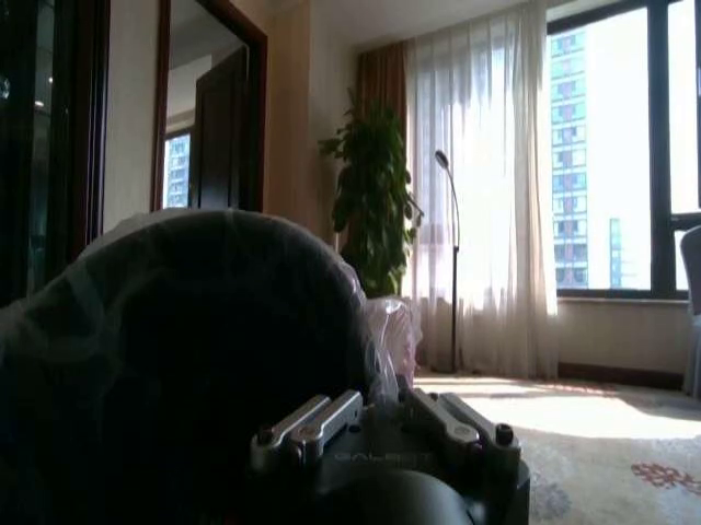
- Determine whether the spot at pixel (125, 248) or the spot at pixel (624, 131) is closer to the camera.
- The spot at pixel (125, 248).
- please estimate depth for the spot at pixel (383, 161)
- 2.69 m.
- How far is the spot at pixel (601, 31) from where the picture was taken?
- 2.90 m.
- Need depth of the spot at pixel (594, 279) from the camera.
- 2.85 m.
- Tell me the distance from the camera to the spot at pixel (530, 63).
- 2.94 m.
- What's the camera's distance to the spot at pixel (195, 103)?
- 3.19 m.
